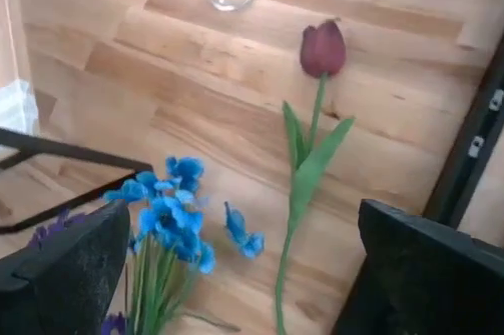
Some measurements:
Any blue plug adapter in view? no
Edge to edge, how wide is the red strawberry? no red strawberry in this image
